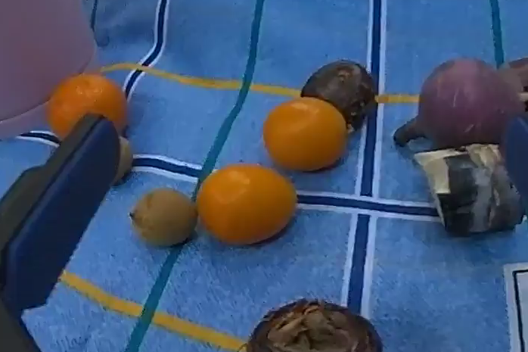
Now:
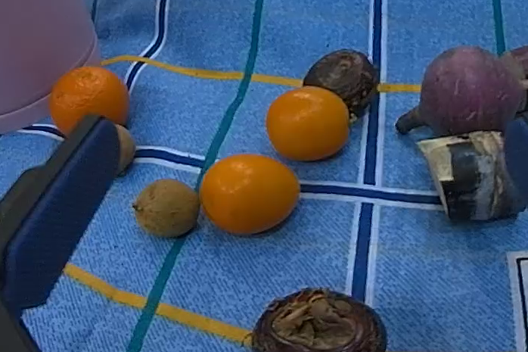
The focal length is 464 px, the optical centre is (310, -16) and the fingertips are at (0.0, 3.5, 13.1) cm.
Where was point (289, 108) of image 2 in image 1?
[286, 119]
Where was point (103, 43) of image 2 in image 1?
[102, 51]
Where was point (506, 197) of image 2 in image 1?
[503, 210]
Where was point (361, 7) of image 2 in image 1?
[360, 18]
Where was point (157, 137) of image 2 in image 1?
[155, 146]
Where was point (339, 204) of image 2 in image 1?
[336, 215]
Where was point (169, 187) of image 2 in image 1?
[166, 196]
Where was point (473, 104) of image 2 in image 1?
[472, 116]
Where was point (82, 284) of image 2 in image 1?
[79, 292]
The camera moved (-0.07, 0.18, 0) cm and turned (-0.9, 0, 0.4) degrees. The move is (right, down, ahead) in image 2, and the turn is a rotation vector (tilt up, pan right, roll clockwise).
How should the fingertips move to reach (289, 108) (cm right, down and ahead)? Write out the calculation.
Same point in image 1: (286, 119)
Lens distortion: small
Corrected for the turn = (286, 119) rotated by (0.9, 0, -0.4) degrees = (287, 111)
Disparity in y = 111 - 108 = 3 px, too small to triangulate
Estimated depth ≈ 21.3 cm
Right of the camera = (x - centre x) * depth / focal length = (289 - 310) * 21.3 / 464 = -1.0 cm
Down from the camera = (y - centre y) * depth / focal length = (108 - (-16)) * 21.3 / 464 = 5.7 cm
From the fingertips = (right, down, depth) - fingertips = (-1.0, 5.7, 21.3) - (0.0, 3.5, 13.1) = (-1.0, 2.2, 8.2) cm
If I closed now, would that point be between the fingertips? no
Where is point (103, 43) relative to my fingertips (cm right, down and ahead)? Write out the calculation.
Same point in image 1: (102, 51)
Lens distortion: too large to triangulate
Estimated depth ≈ 33.5 cm
Right of the camera ≈ -16.2 cm
Down from the camera ≈ 4.6 cm
From the fingertips = (right, down, depth) - fingertips = (-16.2, 4.6, 33.5) - (0.0, 3.5, 13.1) = (-16.2, 1.1, 20.4) cm
If I closed now, would that point be between the fingertips? no
